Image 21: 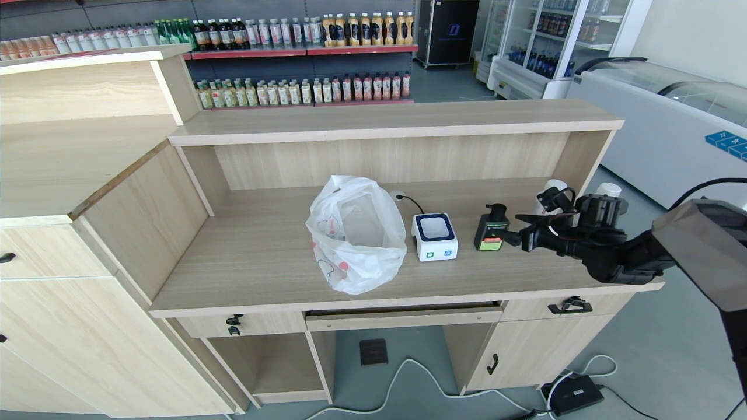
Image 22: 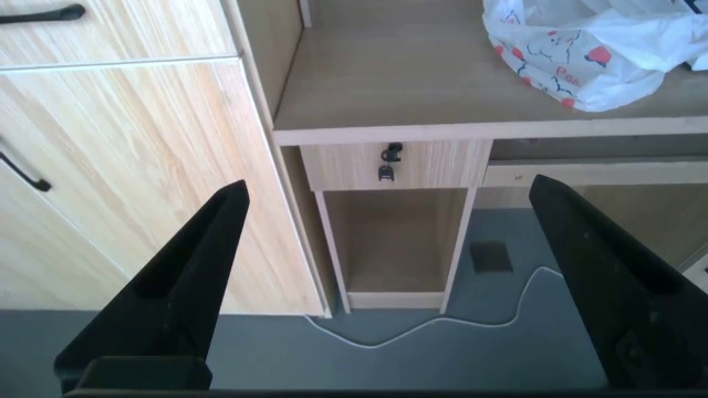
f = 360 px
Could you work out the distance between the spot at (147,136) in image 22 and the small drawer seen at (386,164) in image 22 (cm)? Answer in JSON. {"estimate_cm": 34.8}
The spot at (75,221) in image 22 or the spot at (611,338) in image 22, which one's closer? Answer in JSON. {"estimate": "spot at (611,338) in image 22"}
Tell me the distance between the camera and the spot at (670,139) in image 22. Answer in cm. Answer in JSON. {"estimate_cm": 57.3}
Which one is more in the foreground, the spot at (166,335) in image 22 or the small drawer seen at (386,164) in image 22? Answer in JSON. {"estimate": "spot at (166,335) in image 22"}
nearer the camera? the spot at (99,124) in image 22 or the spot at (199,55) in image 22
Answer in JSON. {"estimate": "spot at (199,55) in image 22"}
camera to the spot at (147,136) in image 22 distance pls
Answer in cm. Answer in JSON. {"estimate_cm": 51.7}
